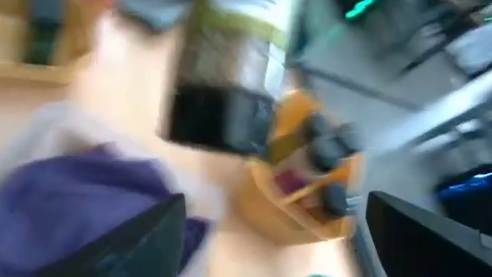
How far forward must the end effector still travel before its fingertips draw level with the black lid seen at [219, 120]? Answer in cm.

Roughly 1.8 centimeters

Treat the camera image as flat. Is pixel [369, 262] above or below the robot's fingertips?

Below

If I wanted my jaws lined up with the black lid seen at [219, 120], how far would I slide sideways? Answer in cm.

Left: 1.8 centimeters

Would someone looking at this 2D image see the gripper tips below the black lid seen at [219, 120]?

Yes

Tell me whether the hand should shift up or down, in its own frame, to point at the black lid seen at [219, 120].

Up

